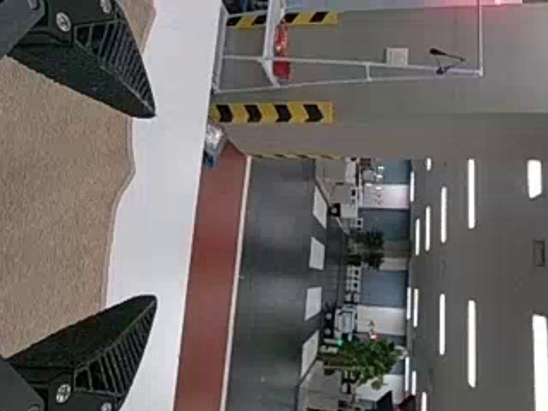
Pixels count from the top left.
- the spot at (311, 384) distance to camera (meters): 7.21
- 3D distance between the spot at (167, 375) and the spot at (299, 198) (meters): 5.20
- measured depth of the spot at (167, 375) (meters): 0.50
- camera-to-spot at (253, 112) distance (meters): 2.34
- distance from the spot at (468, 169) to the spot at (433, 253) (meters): 3.34
